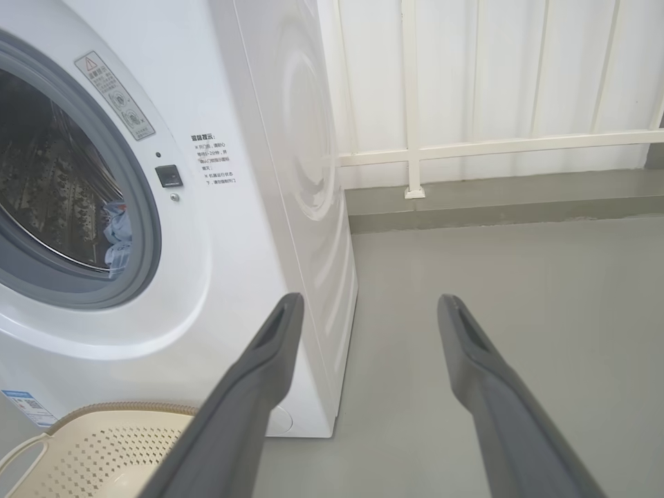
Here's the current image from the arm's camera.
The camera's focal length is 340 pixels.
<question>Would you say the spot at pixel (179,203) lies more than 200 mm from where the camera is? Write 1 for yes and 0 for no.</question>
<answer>1</answer>
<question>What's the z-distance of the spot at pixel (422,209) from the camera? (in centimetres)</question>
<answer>102.7 cm</answer>
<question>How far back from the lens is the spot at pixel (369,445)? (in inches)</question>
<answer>20.0 in</answer>
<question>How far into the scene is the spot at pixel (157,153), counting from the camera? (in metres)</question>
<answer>0.332 m</answer>
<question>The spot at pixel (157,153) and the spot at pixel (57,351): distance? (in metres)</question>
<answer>0.368 m</answer>
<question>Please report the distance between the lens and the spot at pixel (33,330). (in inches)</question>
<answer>19.7 in</answer>
